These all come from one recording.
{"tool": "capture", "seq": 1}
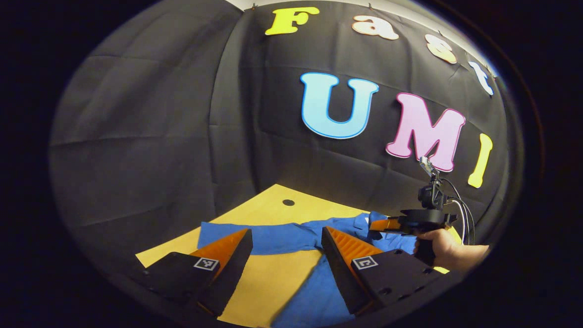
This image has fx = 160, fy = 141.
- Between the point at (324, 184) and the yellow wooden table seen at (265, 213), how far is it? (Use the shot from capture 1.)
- 0.324 m
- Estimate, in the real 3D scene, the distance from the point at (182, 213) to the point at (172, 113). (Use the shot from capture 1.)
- 0.561 m
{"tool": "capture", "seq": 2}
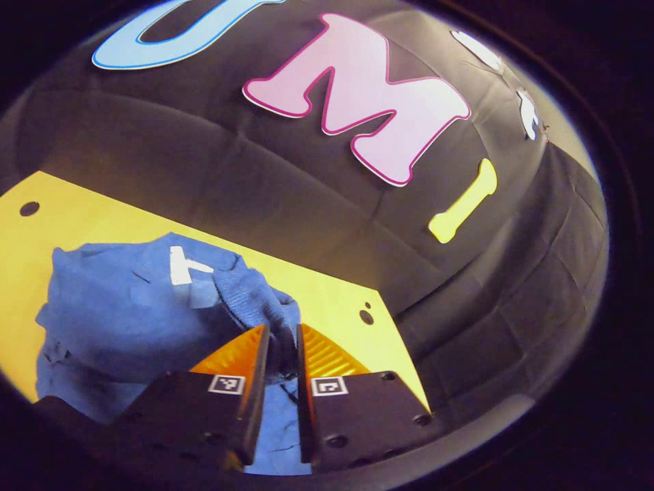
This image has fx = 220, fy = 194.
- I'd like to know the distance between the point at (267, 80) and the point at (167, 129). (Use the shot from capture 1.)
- 0.561 m
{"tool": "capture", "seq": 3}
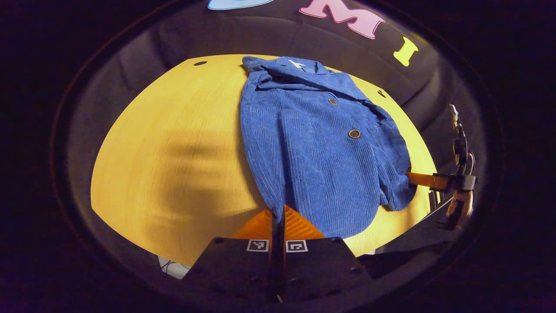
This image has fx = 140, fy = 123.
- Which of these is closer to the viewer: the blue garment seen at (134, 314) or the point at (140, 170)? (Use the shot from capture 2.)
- the blue garment seen at (134, 314)
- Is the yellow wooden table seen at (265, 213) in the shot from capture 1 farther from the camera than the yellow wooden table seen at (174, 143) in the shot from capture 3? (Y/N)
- Y
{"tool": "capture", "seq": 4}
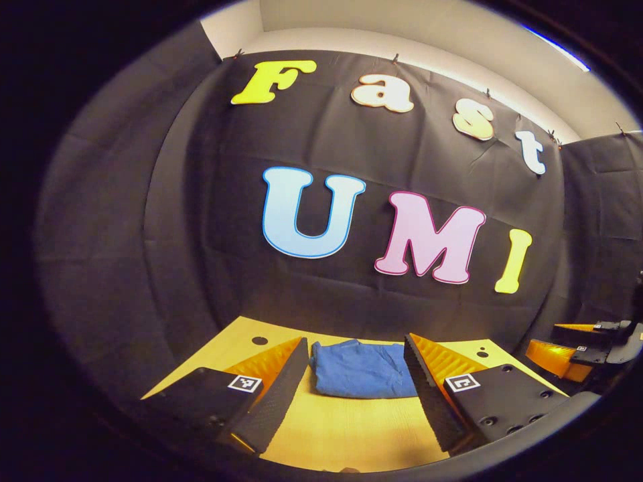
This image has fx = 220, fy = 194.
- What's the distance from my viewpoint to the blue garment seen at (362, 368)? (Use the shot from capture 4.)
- 0.530 m
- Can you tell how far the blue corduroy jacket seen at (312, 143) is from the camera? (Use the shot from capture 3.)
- 0.206 m
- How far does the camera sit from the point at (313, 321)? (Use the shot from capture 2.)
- 0.432 m
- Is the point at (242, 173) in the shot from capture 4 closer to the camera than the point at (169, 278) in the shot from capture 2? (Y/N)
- N
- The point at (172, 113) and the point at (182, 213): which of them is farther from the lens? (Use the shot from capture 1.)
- the point at (182, 213)
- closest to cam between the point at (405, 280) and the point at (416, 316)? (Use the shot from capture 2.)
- the point at (405, 280)
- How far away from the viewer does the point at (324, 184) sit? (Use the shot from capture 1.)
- 0.745 m
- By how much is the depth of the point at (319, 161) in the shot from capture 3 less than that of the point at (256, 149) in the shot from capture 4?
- 0.509 m
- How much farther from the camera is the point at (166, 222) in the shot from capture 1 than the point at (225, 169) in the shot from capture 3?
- 0.376 m
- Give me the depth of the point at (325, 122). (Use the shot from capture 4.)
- 0.670 m
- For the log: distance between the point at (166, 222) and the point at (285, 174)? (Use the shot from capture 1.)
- 0.696 m
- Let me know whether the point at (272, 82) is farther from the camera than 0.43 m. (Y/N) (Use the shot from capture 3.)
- N
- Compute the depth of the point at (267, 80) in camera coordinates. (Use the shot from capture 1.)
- 0.704 m
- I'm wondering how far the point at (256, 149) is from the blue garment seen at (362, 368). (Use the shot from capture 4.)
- 0.906 m
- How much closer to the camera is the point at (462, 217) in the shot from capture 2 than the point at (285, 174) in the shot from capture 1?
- 0.257 m
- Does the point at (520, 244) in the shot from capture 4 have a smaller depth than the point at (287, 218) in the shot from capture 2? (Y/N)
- N
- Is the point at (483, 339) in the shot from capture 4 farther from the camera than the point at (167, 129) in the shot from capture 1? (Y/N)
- Y
